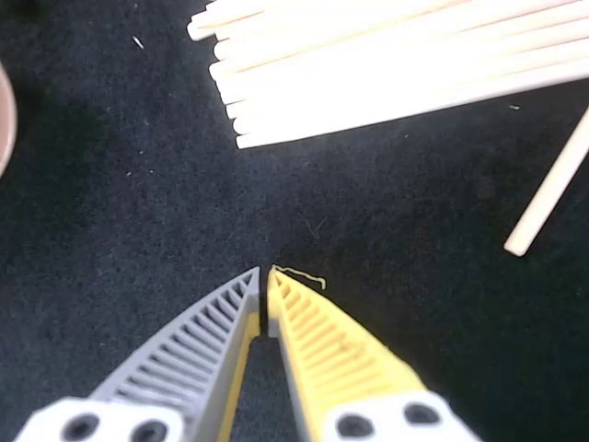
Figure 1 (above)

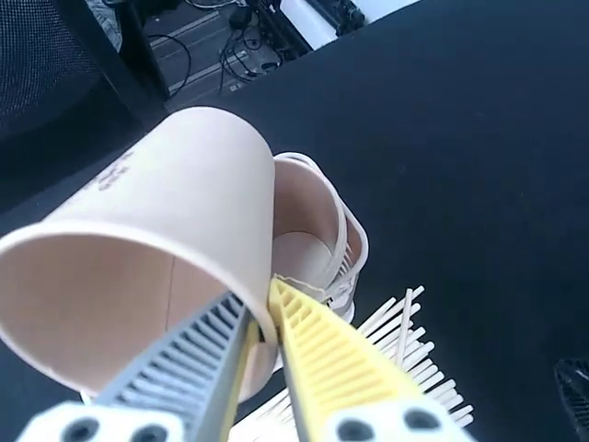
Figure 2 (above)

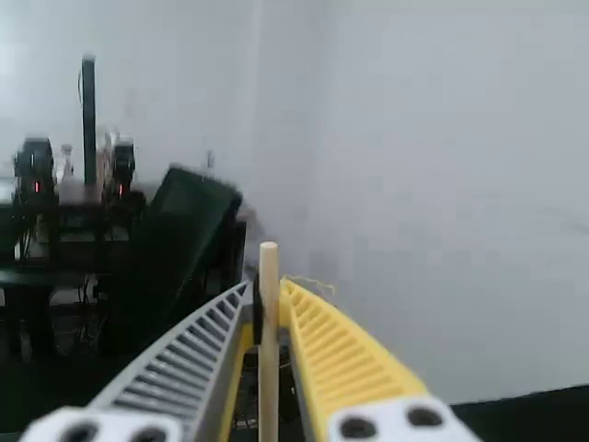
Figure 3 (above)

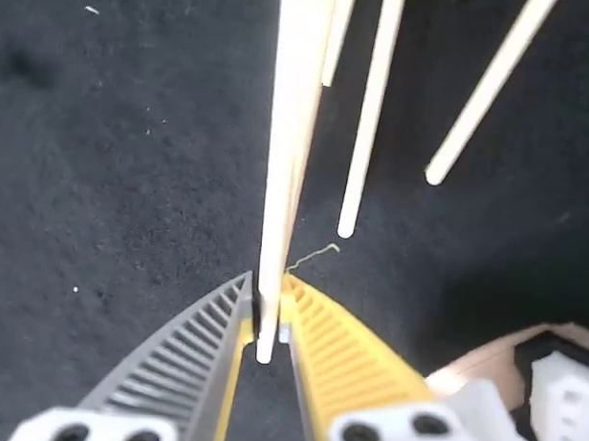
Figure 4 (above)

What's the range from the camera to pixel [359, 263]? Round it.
~0.16 meters.
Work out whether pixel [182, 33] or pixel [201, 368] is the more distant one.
Pixel [182, 33].
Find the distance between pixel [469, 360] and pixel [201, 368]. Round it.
~0.12 meters.
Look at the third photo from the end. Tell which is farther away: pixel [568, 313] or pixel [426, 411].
Pixel [568, 313].
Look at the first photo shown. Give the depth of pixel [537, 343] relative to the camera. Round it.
~0.12 meters.
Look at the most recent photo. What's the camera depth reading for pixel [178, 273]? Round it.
~0.18 meters.
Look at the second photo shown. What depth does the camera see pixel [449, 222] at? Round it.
~0.36 meters.
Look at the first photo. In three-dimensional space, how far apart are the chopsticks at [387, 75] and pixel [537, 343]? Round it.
~0.09 meters.
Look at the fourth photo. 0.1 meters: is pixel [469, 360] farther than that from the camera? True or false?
True.
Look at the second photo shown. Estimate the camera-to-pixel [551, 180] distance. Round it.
~0.36 meters.
